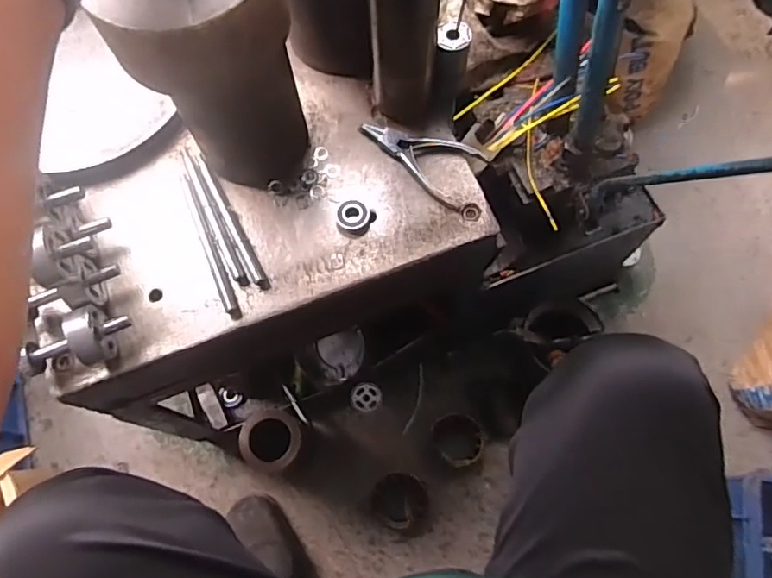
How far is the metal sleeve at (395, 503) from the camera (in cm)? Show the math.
Edges: (400, 472), (400, 534)
True span parallel to the image plane ≈ 9.8 cm
Span in the image = 534 − 472 = 62 px
Focal length ≈ 550 px
Distance from the camera = focal length × true span ÷ span in the image = 550 × 9.8 ÷ 62 = 86.9 cm
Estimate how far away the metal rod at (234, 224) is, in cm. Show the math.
Edges: (196, 157), (265, 289)
True span parallel to the image plane ≈ 15.1 cm
Span in the image = √((265 − 196)² + (289 − 157)²) = 149 px
Distance from the camera = focal length × true span ÷ span in the image = 550 × 15.1 ÷ 149 = 55.7 cm
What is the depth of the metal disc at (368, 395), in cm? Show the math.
Edges: (349, 397), (382, 397)
True span parallel to the image plane ≈ 5.6 cm
Span in the image = 382 − 349 = 33 px
Distance from the camera = focal length × true span ÷ span in the image = 550 × 5.6 ÷ 33 = 93.3 cm
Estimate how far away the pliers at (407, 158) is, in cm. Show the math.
Edges: (359, 127), (478, 217)
True span parallel to the image plane ≈ 15.7 cm
Span in the image = √((478 − 359)² + (217 − 127)²) = 149 px
Distance from the camera = focal length × true span ÷ span in the image = 550 × 15.7 ÷ 149 = 58.0 cm
